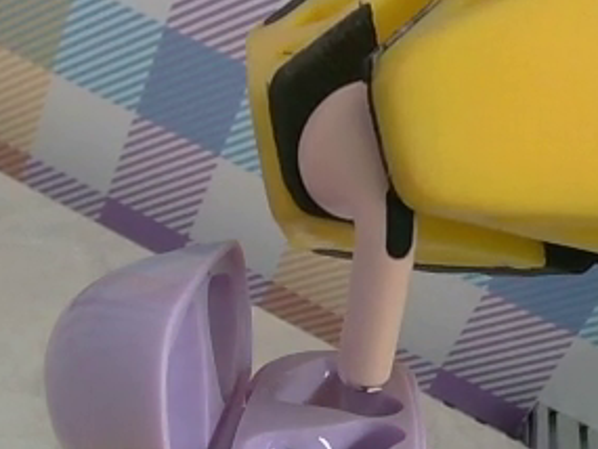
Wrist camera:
1. Compute the depth of point (x=397, y=275) in camera coordinates. Answer in centimeters. Reply in plain English.
The depth of point (x=397, y=275) is 8.3 cm.
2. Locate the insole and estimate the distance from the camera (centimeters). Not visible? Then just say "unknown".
unknown
3. Which one is closer up, point (x=194, y=3) or point (x=147, y=355)? Reply in plain English.
When point (x=194, y=3) and point (x=147, y=355) are compared by distance to the camera, the closer is point (x=147, y=355).
4. Do you see a pale pink earbud anywhere? Return a boolean.
true
